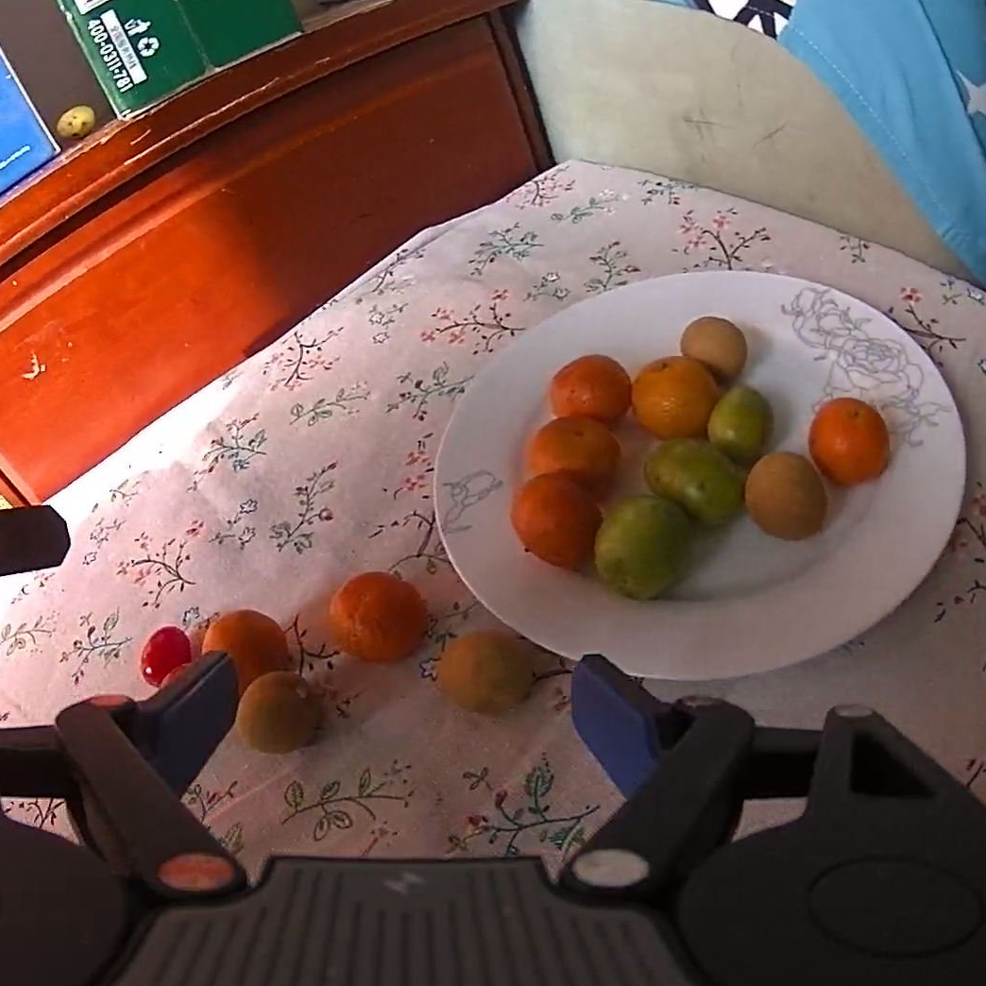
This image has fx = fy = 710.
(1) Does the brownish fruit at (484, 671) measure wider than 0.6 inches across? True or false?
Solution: True.
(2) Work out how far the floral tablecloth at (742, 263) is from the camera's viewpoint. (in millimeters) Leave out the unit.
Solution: 309
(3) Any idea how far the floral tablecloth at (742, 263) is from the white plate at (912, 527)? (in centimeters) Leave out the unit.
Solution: 18.3
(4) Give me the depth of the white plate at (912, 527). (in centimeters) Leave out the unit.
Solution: 17.9
